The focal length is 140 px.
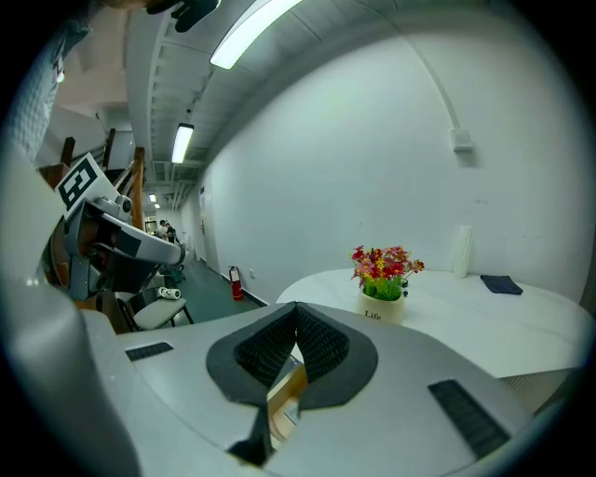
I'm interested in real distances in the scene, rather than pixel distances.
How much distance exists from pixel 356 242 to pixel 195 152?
350.8 cm

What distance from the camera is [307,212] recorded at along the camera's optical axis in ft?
3.102

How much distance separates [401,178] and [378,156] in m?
0.164

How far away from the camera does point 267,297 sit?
1455 millimetres

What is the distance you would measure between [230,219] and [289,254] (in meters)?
1.196

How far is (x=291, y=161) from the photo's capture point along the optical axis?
978 mm

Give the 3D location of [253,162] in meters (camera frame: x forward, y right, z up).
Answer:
(1.313, -0.453, 0.760)

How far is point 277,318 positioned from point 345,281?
1.734 feet

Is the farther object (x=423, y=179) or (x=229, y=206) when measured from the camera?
(x=229, y=206)

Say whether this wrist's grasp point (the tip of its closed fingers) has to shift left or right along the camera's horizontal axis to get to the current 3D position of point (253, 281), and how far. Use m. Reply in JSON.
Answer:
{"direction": "left", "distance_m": 0.527}

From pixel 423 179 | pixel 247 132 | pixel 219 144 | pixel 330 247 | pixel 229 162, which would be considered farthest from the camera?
pixel 219 144

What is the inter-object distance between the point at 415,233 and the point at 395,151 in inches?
15.88

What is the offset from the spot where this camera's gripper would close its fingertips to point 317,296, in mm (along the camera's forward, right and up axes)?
(352, 73, -153)

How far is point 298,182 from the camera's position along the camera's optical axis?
96.6 cm

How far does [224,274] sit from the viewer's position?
2370 millimetres

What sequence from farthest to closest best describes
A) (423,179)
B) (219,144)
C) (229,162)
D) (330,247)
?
(219,144)
(229,162)
(330,247)
(423,179)

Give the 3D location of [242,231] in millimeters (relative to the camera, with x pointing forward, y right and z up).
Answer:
(1633, -668, 63)

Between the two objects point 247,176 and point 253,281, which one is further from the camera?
point 253,281

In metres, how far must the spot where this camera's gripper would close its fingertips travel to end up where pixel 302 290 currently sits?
0.435

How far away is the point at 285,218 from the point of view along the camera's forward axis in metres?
1.101

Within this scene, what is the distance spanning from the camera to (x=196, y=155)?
2.445 metres

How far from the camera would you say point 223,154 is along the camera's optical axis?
184.9cm

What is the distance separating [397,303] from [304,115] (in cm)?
119.7

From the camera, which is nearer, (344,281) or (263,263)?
(344,281)

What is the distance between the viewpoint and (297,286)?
546mm

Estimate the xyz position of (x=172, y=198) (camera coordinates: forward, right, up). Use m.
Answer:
(4.028, -4.541, 1.373)

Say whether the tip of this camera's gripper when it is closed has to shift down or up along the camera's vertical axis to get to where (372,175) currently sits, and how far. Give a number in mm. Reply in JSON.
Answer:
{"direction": "up", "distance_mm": 364}
